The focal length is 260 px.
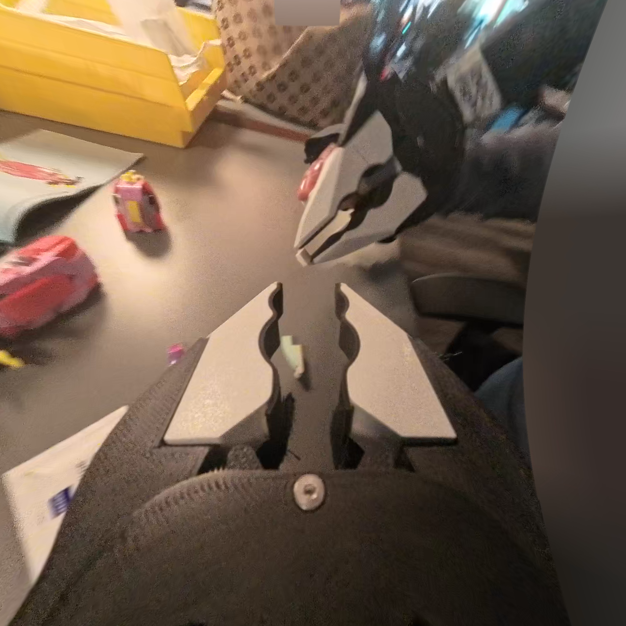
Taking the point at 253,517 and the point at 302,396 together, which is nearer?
the point at 253,517

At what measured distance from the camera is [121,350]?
17.1 cm

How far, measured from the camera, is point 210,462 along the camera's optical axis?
59 millimetres

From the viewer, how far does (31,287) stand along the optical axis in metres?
0.154

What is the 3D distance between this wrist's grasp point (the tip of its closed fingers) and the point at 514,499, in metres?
0.119

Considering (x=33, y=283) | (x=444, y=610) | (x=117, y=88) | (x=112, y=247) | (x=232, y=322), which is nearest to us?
(x=444, y=610)

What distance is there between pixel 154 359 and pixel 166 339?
0.63 inches

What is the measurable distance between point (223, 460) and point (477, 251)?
6.660 feet

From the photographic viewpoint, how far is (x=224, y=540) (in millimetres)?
44

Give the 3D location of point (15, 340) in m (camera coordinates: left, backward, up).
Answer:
(0.183, -0.161, -0.017)

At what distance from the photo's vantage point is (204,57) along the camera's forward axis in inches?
16.12

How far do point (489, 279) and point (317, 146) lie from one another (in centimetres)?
38.5

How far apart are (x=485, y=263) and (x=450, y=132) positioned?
1.753 m

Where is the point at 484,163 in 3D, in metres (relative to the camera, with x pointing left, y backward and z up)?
(-0.166, -0.255, 0.145)

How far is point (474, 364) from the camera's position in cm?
33.8

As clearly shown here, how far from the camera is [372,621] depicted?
37 mm

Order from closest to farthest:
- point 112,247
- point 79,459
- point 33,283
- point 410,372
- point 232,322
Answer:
point 410,372 → point 232,322 → point 79,459 → point 33,283 → point 112,247

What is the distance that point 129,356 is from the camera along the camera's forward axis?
170mm

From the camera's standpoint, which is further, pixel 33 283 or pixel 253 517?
pixel 33 283

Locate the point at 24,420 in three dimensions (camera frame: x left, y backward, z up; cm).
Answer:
(15.1, -13.7, -5.6)

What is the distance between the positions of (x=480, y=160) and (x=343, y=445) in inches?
11.23

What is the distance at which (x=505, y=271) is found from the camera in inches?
63.89

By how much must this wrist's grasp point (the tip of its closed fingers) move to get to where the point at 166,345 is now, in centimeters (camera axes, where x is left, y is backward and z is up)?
(10.0, -2.8, -3.8)

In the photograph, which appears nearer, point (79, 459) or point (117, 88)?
point (79, 459)

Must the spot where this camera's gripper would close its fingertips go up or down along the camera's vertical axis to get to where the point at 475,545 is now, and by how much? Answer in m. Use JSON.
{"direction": "down", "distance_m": 0.054}

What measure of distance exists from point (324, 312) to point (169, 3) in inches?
19.39

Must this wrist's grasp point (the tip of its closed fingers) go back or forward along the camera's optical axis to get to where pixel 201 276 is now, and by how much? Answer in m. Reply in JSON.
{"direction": "forward", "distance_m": 0.073}
